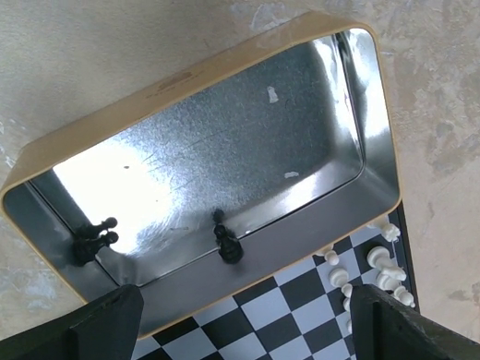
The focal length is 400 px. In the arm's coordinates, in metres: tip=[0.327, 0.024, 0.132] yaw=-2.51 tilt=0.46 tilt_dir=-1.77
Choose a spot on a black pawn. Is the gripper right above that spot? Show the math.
Black pawn: at (88, 246)
Spot straight below the gripper: (192, 175)
Error right in the image ≈ -0.066 m
Error up in the image ≈ -0.031 m
Image right, in the arm's axes = (cos(yaw), sin(yaw)) = (cos(-2.51), sin(-2.51)) = (-0.807, -0.590)
Image up, in the arm's axes = (-sin(yaw), cos(yaw)) = (0.590, -0.807)
Move = error right × image right + error up × image up = -0.066 × (-0.807, -0.590) + (-0.031) × (0.590, -0.807) = (0.035, 0.064) m
Target = tip + move = (0.327, 0.024) + (0.035, 0.064) = (0.362, 0.088) m
Distance to move = √(0.035² + 0.064²) = 0.073 m
Lined up (within 0.02 m)? 0.073 ≥ 0.02, so no
